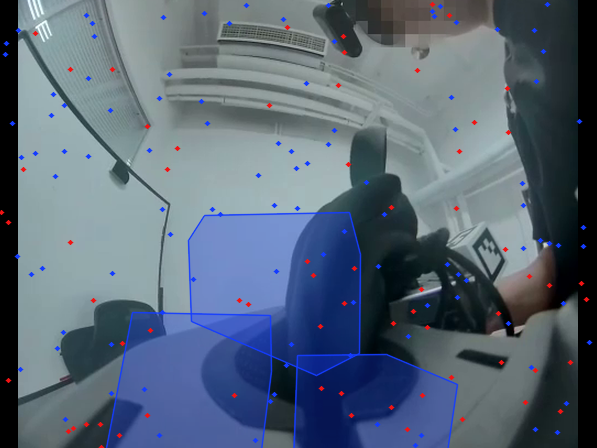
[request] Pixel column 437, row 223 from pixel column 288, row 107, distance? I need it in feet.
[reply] About 7.7 ft
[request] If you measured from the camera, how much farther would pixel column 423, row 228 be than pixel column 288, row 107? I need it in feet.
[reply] About 1.3 ft
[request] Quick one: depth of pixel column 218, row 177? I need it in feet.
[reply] About 4.5 ft
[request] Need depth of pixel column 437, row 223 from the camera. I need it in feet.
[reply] About 6.1 ft
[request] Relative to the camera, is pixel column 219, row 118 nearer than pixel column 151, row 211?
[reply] No
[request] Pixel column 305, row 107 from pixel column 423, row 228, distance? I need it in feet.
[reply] About 6.6 ft
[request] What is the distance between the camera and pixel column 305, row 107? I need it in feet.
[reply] About 4.7 ft
